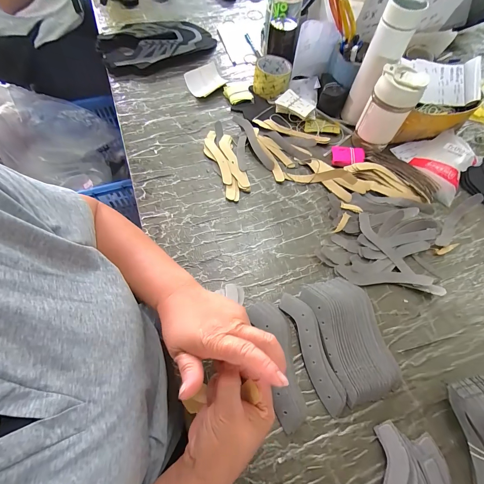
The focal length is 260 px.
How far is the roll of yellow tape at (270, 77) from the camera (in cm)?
65.0
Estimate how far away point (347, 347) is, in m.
0.379
